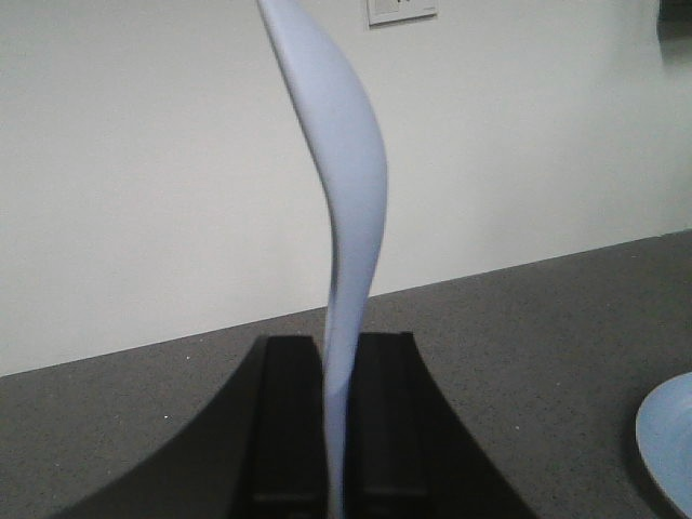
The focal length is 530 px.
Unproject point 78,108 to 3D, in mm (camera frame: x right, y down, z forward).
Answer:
(-290, -146, 611)

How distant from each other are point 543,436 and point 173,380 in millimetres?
414

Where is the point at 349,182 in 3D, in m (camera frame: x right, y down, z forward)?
(0.003, -0.009, 0.087)

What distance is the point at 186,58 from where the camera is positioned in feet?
2.023

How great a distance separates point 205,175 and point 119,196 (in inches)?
4.16

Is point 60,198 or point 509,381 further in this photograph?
point 60,198

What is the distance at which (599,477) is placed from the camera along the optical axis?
0.441m

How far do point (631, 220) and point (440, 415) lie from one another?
0.841 m

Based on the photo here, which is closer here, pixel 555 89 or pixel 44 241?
pixel 44 241

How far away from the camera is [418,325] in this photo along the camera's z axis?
26.87 inches

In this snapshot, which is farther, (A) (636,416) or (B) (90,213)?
(B) (90,213)

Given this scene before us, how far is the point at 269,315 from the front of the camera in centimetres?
74.8

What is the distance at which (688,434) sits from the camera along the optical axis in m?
0.446

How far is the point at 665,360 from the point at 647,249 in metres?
0.274

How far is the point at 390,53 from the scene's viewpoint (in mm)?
656

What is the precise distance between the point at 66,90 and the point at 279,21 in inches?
23.79

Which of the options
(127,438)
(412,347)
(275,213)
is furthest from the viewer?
(275,213)

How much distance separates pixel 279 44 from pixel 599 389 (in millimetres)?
555

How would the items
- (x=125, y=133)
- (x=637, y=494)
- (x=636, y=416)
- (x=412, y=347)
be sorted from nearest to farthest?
(x=412, y=347) < (x=637, y=494) < (x=636, y=416) < (x=125, y=133)

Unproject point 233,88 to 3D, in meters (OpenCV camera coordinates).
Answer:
(-0.120, -0.177, 0.636)

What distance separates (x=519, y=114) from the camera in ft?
2.345

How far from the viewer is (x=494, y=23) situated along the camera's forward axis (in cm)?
66.8

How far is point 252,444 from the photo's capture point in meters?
0.077
